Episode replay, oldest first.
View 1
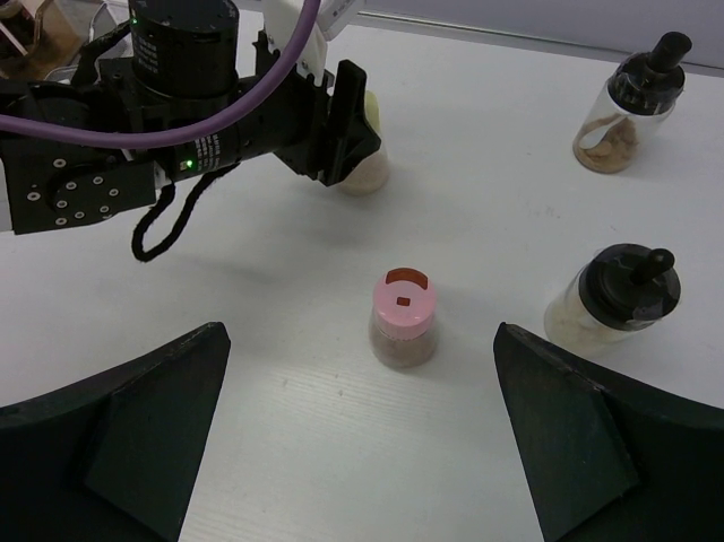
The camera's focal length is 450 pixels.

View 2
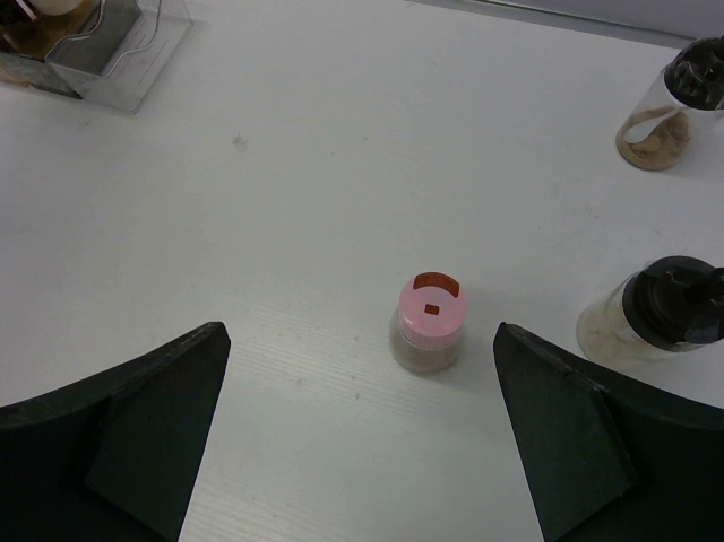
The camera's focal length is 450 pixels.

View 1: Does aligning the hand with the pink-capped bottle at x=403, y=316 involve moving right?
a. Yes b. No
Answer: a. Yes
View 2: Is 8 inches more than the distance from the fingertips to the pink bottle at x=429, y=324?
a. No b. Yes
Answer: b. Yes
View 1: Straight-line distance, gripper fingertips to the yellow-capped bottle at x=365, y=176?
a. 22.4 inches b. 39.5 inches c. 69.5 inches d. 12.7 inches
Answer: d. 12.7 inches
